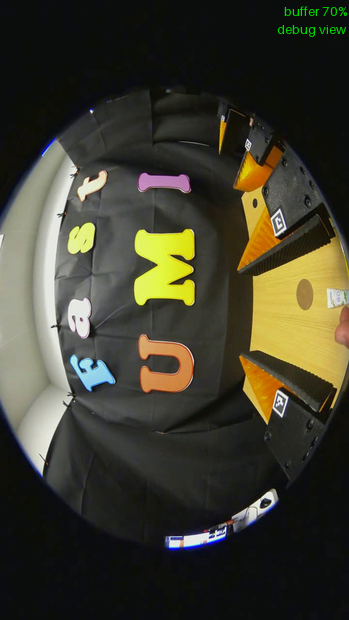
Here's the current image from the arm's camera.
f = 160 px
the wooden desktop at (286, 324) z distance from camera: 41.6 cm
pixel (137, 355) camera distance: 70.8 cm
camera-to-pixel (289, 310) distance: 39.9 cm
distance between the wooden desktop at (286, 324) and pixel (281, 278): 16.7 cm
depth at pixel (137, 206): 62.9 cm
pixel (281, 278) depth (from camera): 44.3 cm
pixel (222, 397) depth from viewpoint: 68.0 cm
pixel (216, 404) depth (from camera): 68.0 cm
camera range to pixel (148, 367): 70.0 cm
